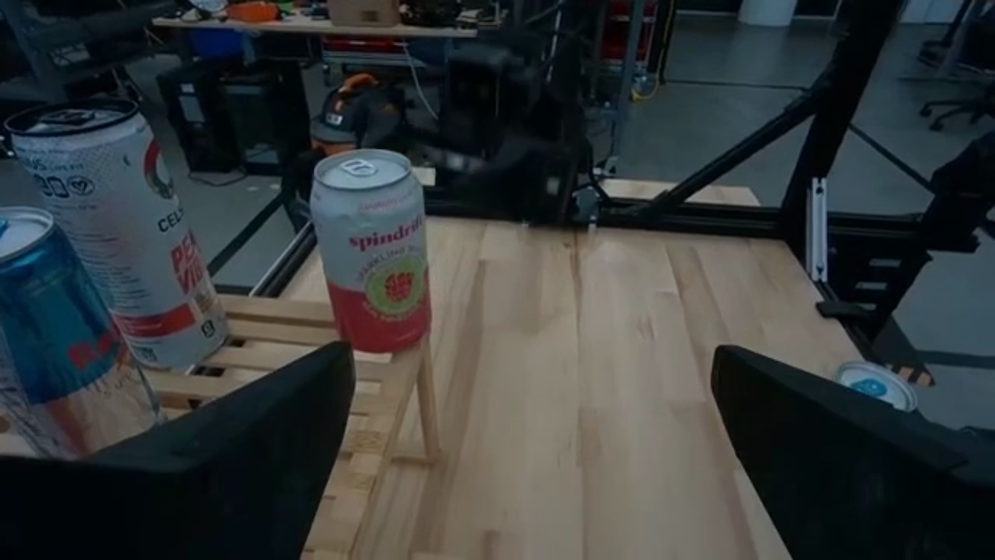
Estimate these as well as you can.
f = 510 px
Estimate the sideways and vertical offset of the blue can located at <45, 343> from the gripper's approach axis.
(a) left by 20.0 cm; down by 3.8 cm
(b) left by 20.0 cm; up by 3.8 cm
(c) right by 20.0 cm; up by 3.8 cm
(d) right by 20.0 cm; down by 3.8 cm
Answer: (a)
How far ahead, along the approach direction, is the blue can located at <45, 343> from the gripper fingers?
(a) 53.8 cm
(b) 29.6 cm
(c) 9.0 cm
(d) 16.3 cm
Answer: (c)
